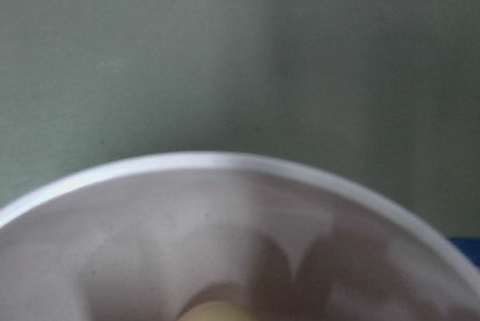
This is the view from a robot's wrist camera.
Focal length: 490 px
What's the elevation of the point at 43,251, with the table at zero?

Approx. 0.02 m

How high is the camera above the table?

Approx. 0.16 m

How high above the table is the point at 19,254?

Approx. 0.03 m

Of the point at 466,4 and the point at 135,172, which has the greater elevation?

The point at 135,172

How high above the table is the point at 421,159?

Approx. 0.00 m

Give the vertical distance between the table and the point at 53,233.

Approx. 0.02 m

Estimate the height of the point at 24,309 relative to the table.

Approx. 0.02 m

